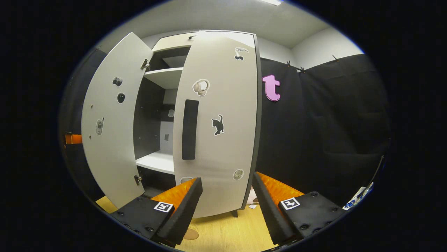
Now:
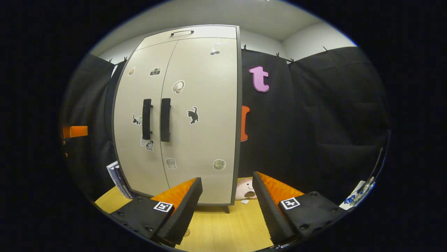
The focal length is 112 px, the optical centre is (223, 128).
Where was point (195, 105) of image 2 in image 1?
[220, 113]
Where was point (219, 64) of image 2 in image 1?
[240, 72]
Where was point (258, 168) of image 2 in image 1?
hidden
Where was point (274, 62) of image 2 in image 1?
[285, 70]
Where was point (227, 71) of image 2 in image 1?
[249, 82]
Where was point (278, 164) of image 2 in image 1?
[284, 172]
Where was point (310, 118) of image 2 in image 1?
[318, 128]
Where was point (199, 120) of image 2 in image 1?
[224, 131]
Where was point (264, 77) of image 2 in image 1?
[276, 86]
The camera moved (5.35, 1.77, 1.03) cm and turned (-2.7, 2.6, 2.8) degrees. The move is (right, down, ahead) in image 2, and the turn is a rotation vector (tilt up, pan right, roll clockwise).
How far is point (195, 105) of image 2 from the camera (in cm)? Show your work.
Same point in image 1: (220, 113)
Lens distortion: too large to triangulate
Estimated depth ≈ 34.1 cm
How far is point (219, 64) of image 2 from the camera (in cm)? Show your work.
Same point in image 1: (240, 72)
Lens distortion: too large to triangulate
Estimated depth ≈ 34.4 cm
